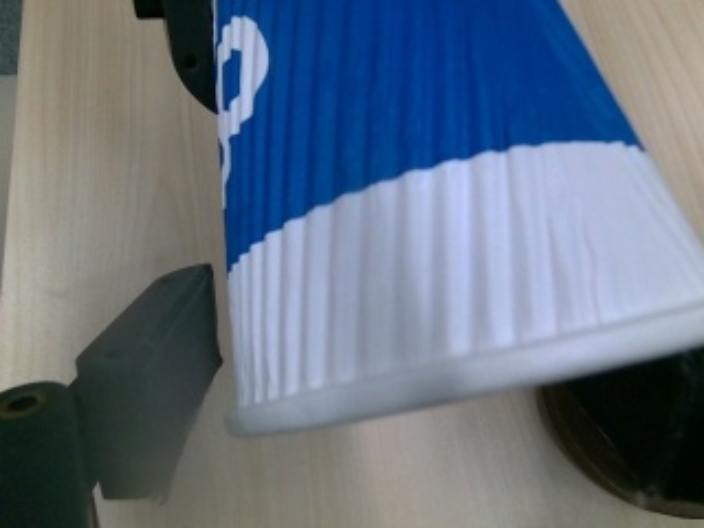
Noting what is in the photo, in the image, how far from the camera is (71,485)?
6.3 centimetres

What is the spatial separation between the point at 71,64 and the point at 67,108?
2.7cm

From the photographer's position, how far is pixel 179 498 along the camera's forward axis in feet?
0.613

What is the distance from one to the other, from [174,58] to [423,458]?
0.587ft

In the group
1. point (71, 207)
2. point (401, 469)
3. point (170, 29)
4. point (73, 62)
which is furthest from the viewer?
point (73, 62)

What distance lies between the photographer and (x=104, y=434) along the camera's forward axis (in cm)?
8.3

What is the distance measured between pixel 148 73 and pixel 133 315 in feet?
0.640

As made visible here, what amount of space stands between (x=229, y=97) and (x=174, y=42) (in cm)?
2.2

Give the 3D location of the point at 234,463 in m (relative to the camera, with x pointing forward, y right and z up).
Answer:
(0.193, -0.048, -0.081)

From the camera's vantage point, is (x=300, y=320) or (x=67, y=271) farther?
(x=67, y=271)

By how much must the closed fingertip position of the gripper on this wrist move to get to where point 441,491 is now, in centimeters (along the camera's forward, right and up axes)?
(8.4, 3.1, -8.5)

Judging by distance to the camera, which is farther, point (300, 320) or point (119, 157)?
point (119, 157)

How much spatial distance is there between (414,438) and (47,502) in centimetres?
16.2

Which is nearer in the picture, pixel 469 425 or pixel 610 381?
pixel 610 381

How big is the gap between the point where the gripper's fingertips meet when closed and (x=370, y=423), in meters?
0.108

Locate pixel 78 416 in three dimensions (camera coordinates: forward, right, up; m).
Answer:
(0.078, -0.046, -0.026)

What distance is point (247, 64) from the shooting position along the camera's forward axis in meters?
0.060

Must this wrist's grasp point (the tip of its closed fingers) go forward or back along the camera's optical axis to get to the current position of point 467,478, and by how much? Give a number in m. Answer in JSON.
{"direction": "forward", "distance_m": 0.087}

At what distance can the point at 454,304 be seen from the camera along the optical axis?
48mm

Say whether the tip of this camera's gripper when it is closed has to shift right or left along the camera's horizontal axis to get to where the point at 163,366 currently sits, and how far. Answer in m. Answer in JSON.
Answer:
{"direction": "left", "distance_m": 0.041}

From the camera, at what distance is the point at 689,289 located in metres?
0.057

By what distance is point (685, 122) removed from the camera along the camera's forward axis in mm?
265

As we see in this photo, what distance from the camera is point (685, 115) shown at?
0.267 m

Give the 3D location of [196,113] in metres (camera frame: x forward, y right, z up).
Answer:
(0.239, -0.079, 0.076)

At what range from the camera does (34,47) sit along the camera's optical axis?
242mm

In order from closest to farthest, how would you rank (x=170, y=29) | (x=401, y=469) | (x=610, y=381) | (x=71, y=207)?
(x=170, y=29)
(x=610, y=381)
(x=401, y=469)
(x=71, y=207)

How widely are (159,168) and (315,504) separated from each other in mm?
168
